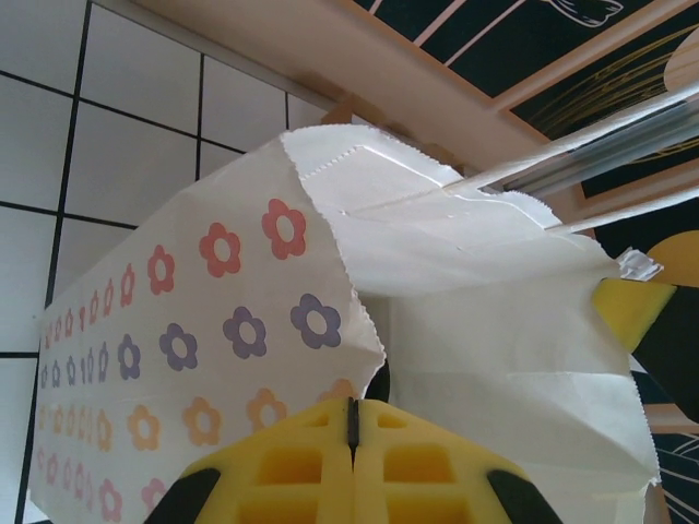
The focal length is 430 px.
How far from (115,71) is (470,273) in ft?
1.110

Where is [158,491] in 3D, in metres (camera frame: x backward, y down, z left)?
(-0.153, 0.081, 0.067)

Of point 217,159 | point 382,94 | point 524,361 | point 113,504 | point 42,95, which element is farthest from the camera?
point 382,94

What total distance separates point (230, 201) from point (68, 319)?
0.163m

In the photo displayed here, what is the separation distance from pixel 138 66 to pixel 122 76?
21 mm

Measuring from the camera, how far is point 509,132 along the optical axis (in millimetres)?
681

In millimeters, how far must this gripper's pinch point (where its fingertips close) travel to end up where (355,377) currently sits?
10

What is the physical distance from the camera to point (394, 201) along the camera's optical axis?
0.165 meters

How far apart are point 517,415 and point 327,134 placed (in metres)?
0.202

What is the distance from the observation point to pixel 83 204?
0.321m

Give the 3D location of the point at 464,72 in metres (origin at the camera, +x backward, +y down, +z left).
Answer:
(-0.544, -0.243, -0.148)

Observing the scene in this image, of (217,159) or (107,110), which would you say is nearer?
(107,110)

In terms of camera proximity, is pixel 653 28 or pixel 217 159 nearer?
pixel 217 159

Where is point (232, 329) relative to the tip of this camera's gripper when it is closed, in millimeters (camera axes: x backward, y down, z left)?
(-35, -15, 36)

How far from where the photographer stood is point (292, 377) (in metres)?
0.112

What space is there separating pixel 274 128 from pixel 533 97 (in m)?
0.376

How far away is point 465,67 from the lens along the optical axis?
53.6cm

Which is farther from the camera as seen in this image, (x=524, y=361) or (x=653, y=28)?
(x=653, y=28)

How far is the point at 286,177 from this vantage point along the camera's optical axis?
0.374 ft

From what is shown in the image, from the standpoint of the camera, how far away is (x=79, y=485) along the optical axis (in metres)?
0.205

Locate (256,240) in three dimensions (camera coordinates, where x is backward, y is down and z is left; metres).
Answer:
(-0.121, -0.007, 0.026)

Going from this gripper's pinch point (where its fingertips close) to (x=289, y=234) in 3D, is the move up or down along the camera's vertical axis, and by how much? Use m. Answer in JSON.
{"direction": "up", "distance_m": 0.042}

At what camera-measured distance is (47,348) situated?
10.31 inches

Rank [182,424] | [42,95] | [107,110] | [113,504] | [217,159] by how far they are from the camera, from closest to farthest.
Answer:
[182,424] → [113,504] → [42,95] → [107,110] → [217,159]

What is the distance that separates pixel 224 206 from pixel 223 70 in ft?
1.224

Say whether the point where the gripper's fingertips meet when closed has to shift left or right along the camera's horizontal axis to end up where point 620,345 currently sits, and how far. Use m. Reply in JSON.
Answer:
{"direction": "right", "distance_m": 0.134}

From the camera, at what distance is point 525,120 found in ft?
2.141
